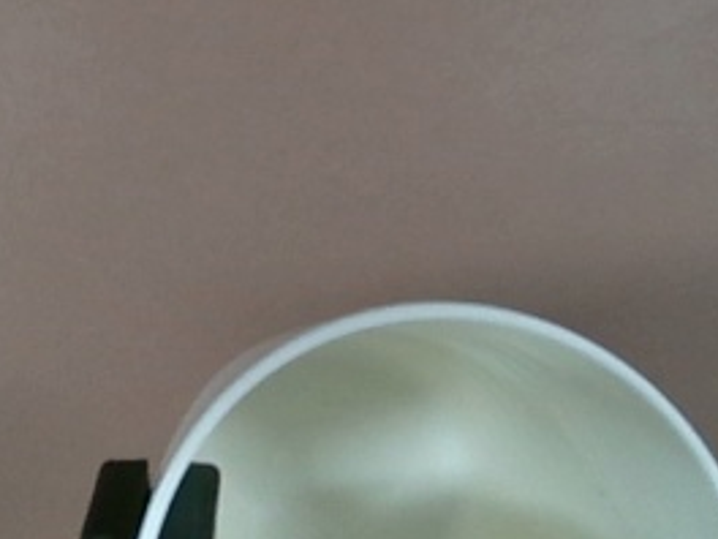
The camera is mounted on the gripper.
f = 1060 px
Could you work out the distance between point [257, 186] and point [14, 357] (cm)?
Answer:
10.0
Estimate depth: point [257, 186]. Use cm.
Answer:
35.7
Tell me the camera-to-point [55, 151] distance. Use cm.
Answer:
34.4
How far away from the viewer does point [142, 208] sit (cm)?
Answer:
35.0
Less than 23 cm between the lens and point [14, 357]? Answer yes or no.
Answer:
no
